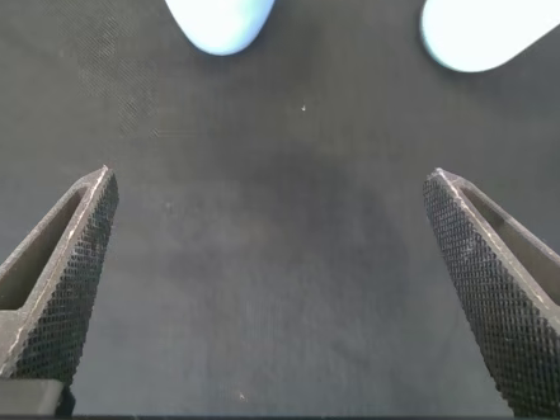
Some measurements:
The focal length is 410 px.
Guess how far the spot at (169, 170) is from the lens.
10.0 inches
Estimate how far from the lens the spot at (202, 404) is.
9.3 inches
Along the viewing direction, how far away is the spot at (188, 31)?
9.3 inches
How far from the spot at (188, 31) is the spot at (382, 144)?
5.5 inches
Where along the depth axis is the spot at (125, 119), counting from the camera?
10.0 inches
How far does the camera sit from the spot at (295, 391)?
9.6 inches
